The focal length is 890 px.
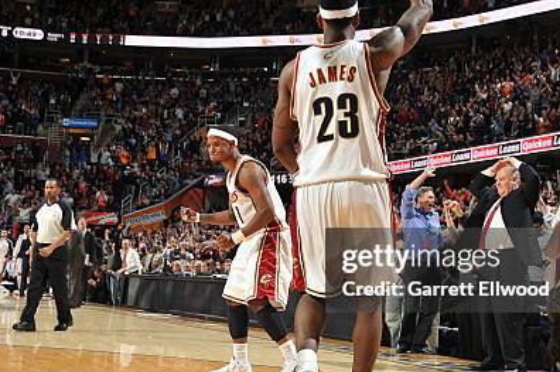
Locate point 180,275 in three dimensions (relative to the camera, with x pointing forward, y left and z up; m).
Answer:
(18.49, 2.07, -1.85)

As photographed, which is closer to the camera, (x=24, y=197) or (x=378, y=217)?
(x=378, y=217)

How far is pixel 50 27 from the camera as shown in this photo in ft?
121

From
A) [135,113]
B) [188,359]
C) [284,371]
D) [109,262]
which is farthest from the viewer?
[135,113]

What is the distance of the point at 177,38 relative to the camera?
37.9m

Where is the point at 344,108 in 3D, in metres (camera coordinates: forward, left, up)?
(4.41, -0.32, 0.38)

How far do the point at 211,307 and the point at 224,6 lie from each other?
25.7 m

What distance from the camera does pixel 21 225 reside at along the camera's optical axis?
90.6 feet

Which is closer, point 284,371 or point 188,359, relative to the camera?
point 284,371

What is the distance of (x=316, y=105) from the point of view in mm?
4489

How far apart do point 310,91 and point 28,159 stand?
1239 inches

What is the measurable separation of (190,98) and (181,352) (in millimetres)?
29891

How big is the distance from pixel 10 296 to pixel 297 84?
19349 millimetres

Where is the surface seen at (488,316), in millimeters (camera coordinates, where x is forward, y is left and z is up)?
(8602, -1984, -1238)

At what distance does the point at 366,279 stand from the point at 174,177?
29.6 metres

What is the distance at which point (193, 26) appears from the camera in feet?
127

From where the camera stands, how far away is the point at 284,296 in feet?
22.7

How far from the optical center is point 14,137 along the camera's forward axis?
35.1 meters

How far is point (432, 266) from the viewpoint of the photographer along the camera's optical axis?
10.8m

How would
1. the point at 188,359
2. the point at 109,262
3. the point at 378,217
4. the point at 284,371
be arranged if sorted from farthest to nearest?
the point at 109,262
the point at 188,359
the point at 284,371
the point at 378,217

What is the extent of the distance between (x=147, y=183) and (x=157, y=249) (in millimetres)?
11625

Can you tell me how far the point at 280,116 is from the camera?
15.4ft

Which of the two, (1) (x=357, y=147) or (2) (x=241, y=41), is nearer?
(1) (x=357, y=147)
